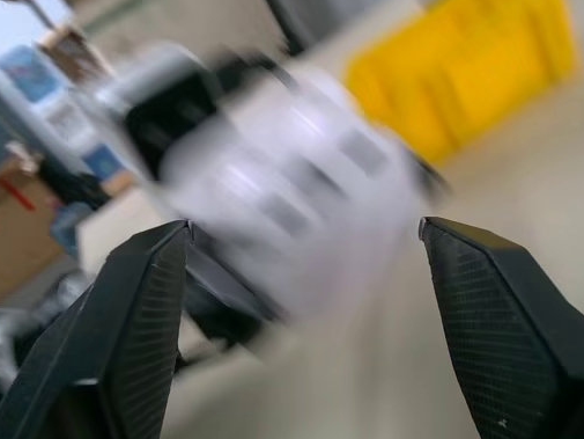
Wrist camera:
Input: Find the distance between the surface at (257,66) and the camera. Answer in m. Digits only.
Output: 0.213
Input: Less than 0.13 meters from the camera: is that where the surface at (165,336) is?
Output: Yep
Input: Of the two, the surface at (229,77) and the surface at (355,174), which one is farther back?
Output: surface at (229,77)
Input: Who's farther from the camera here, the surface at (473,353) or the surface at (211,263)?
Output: surface at (211,263)
